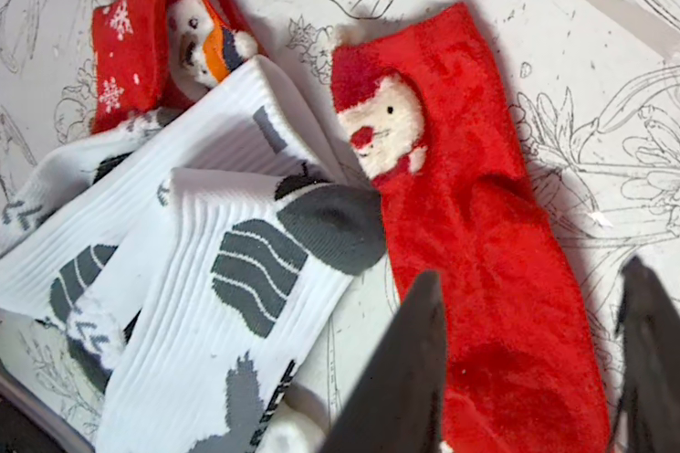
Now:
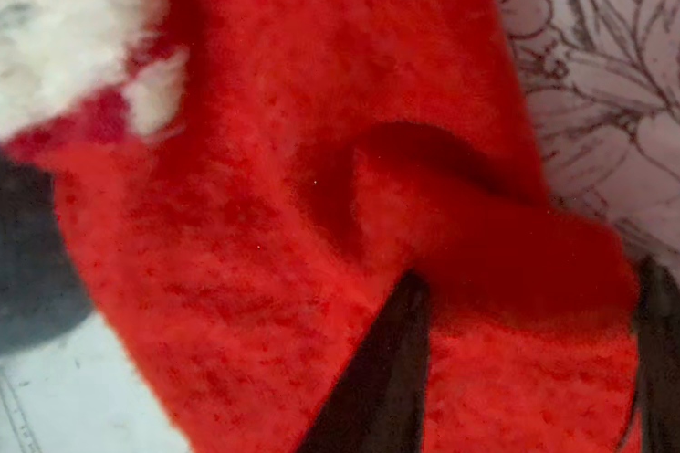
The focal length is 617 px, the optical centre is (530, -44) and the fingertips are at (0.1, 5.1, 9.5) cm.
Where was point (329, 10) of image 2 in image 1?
[467, 129]
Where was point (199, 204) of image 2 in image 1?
[423, 207]
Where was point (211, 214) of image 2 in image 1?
[427, 208]
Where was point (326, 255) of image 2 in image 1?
[461, 226]
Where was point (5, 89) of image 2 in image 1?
[377, 158]
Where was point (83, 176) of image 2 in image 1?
[392, 193]
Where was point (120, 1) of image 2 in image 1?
[412, 126]
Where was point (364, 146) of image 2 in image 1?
[477, 181]
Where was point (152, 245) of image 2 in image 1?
[408, 218]
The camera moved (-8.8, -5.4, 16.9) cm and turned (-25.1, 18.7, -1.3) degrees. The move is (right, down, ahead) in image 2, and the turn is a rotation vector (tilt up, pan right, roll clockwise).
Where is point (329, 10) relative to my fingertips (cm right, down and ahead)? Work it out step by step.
Same point in image 1: (467, 129)
Lens distortion: small, but non-square pixels can throw off triangulation
Estimated depth ≈ 7.6 cm
Right of the camera = (x - centre x) * depth / focal length = (329 - 530) * 7.6 / 617 = -2.5 cm
Down from the camera = (y - centre y) * depth / focal length = (10 - (-44)) * 7.6 / 617 = 0.7 cm
From the fingertips = (right, down, depth) - fingertips = (-2.5, 0.7, 7.6) - (0.1, 5.1, 9.5) = (-2.6, -4.4, -1.9) cm
Between the fingers? no
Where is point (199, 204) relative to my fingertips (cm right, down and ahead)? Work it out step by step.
Same point in image 1: (423, 207)
Lens distortion: small, but non-square pixels can throw off triangulation
Estimated depth ≈ 9.1 cm
Right of the camera ≈ -4.9 cm
Down from the camera ≈ 3.4 cm
From the fingertips = (right, down, depth) - fingertips = (-4.9, 3.4, 9.1) - (0.1, 5.1, 9.5) = (-5.0, -1.7, -0.4) cm
Between the fingers? maybe
